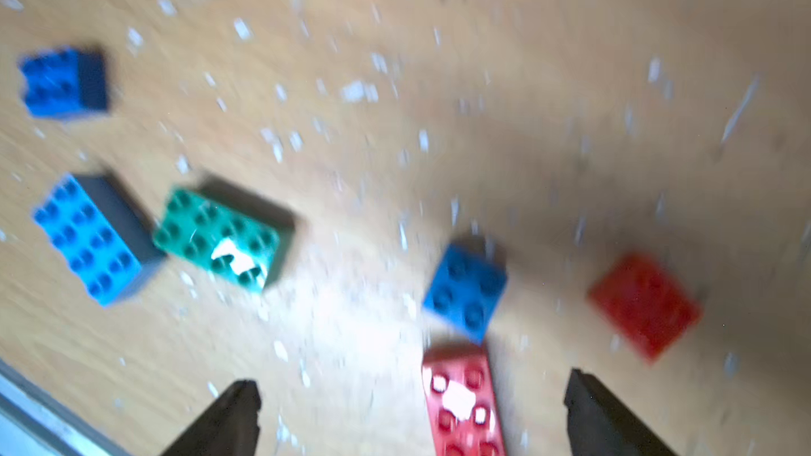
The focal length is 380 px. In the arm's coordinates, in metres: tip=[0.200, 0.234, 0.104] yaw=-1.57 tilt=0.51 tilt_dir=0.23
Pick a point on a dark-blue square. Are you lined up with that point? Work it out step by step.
Dark-blue square: at (462, 296)
Spot straight below the gripper: (428, 303)
Offset right in the picture ≈ 0.016 m
Offset up in the picture ≈ 0.003 m
Picture right, in the arm's axes = (cos(yaw), sin(yaw)) = (cos(-1.57), sin(-1.57)) = (0.001, -1.000)
Picture up, in the arm's axes = (-sin(yaw), cos(yaw)) = (1.000, 0.001)
Move = offset right × picture right + offset up × picture up = 0.016 × (0.001, -1.000) + 0.003 × (1.000, 0.001) = (0.003, -0.016) m
Goal = tip + move = (0.200, 0.234) + (0.003, -0.016) = (0.203, 0.218) m
Distance to move = √(0.003² + (-0.016)²) = 0.016 m
Lined up (within 0.02 m)? 0.016 < 0.02, so yes
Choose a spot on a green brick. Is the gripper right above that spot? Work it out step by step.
Green brick: at (236, 247)
Spot straight below the gripper: (428, 303)
Offset right in the picture ≈ -0.096 m
Offset up in the picture ≈ 0.022 m
Picture right, in the arm's axes = (cos(yaw), sin(yaw)) = (cos(-1.57), sin(-1.57)) = (0.001, -1.000)
Picture up, in the arm's axes = (-sin(yaw), cos(yaw)) = (1.000, 0.001)
Move = offset right × picture right + offset up × picture up = -0.096 × (0.001, -1.000) + 0.022 × (1.000, 0.001) = (0.022, 0.096) m
Goal = tip + move = (0.200, 0.234) + (0.022, 0.096) = (0.222, 0.330) m
Distance to move = √(0.022² + 0.096²) = 0.098 m
Lined up (within 0.02 m)? 0.098 ≥ 0.02, so no
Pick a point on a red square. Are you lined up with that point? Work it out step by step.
Red square: at (640, 296)
Spot straight below the gripper: (428, 303)
Offset right in the picture ≈ 0.093 m
Offset up in the picture ≈ 0.006 m
Picture right, in the arm's axes = (cos(yaw), sin(yaw)) = (cos(-1.57), sin(-1.57)) = (0.001, -1.000)
Picture up, in the arm's axes = (-sin(yaw), cos(yaw)) = (1.000, 0.001)
Move = offset right × picture right + offset up × picture up = 0.093 × (0.001, -1.000) + 0.006 × (1.000, 0.001) = (0.006, -0.093) m
Goal = tip + move = (0.200, 0.234) + (0.006, -0.093) = (0.206, 0.141) m
Distance to move = √(0.006² + (-0.093)²) = 0.093 m
Lined up (within 0.02 m)? 0.093 ≥ 0.02, so no
